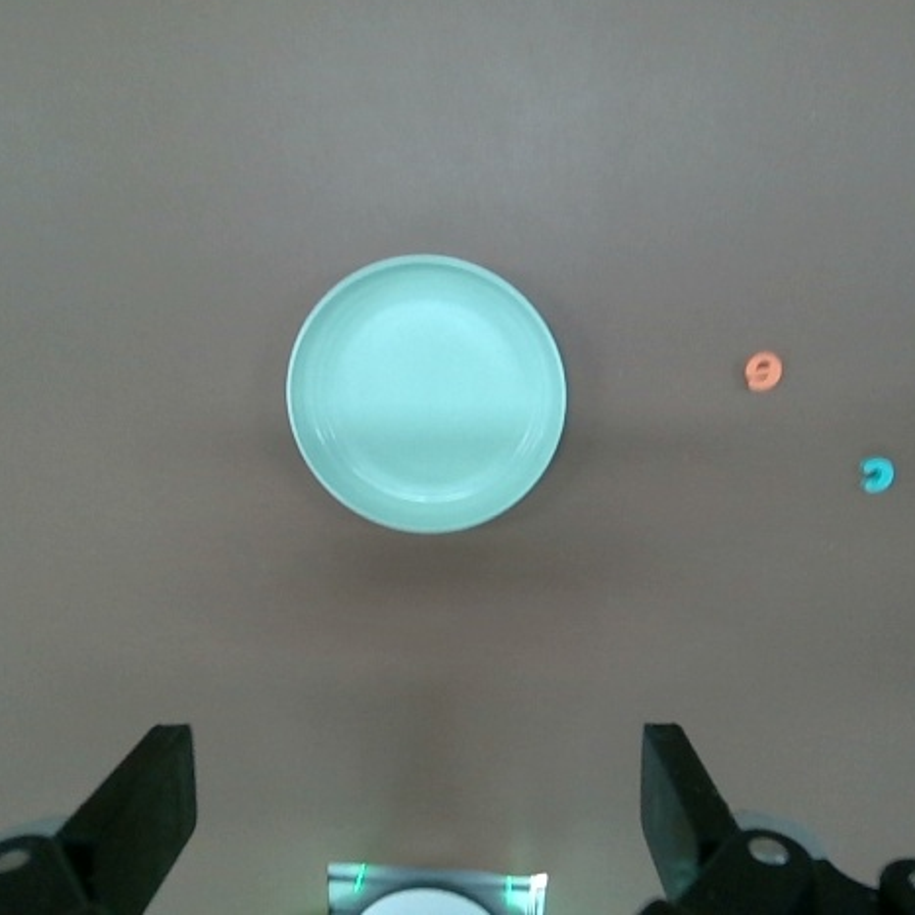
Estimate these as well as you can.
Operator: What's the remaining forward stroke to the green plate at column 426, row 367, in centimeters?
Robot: 39.4 centimeters.
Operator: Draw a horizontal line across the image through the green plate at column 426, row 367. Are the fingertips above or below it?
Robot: Below.
